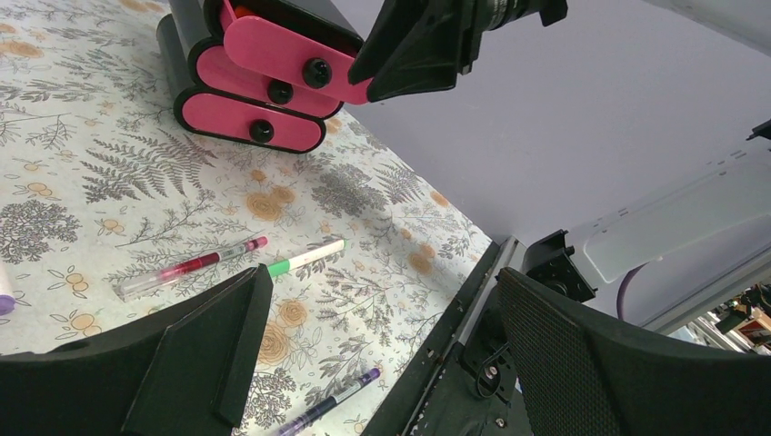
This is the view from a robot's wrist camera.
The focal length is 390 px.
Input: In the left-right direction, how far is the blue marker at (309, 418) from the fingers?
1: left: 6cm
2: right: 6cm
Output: 1
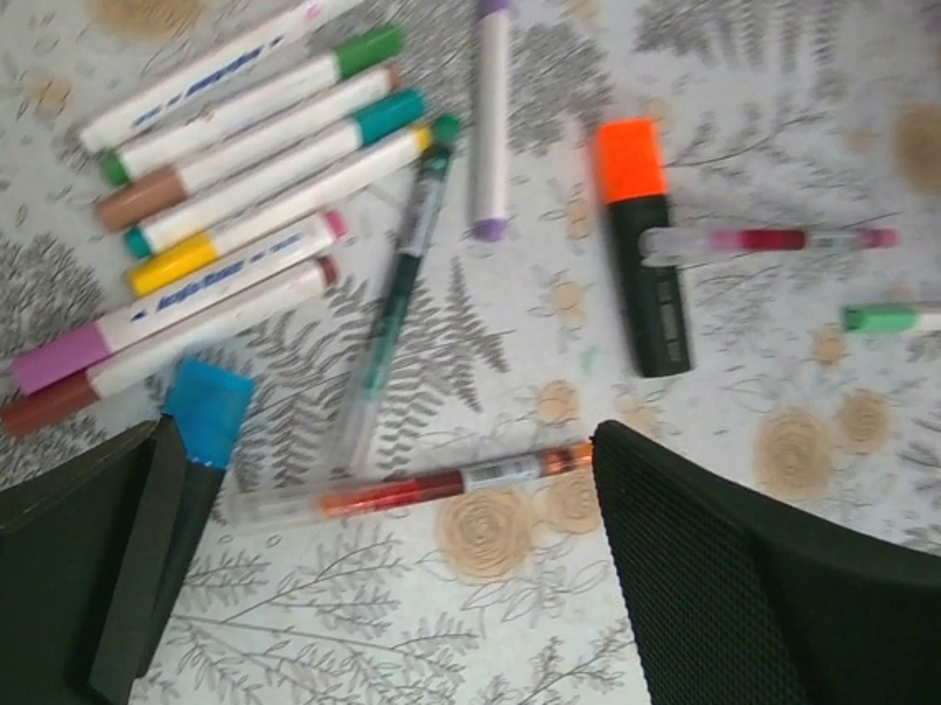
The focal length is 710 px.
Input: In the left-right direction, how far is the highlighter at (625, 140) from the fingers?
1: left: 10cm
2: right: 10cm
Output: 2
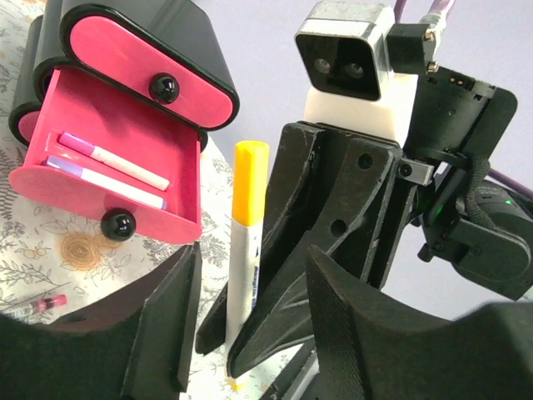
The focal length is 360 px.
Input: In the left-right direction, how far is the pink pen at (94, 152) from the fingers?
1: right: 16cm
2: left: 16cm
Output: 2
